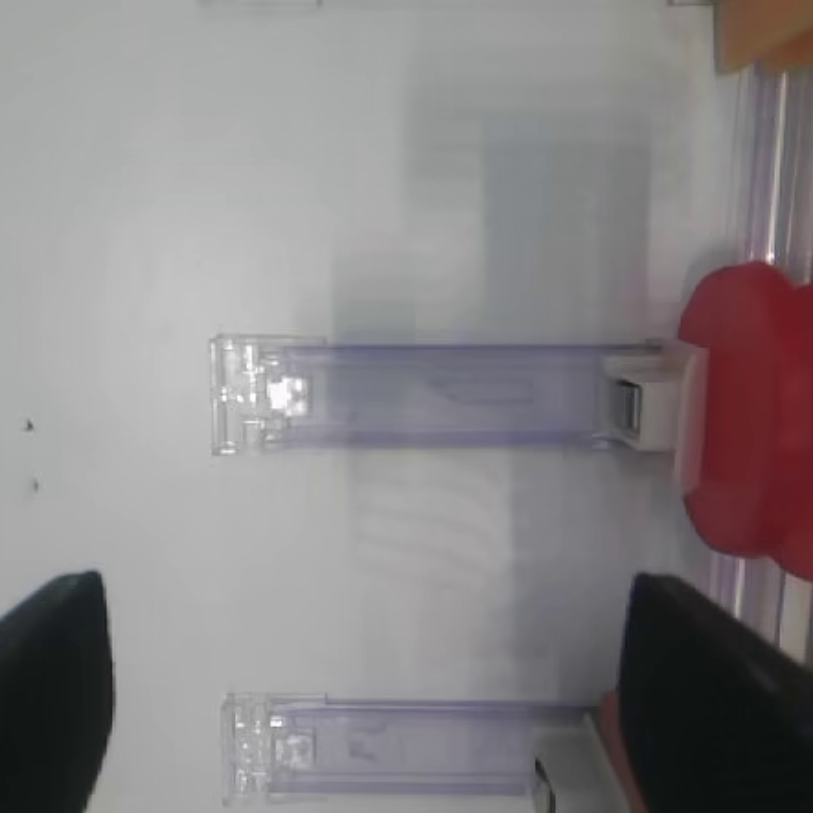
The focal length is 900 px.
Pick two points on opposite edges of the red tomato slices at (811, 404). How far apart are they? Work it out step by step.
Real size ≈ 8.1 cm
Edge pixels: (811, 284), (811, 582)
Size in pixels = 582 - 284 = 298 px
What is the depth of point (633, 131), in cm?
28.1
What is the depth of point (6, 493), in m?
0.305
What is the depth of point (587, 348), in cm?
29.3
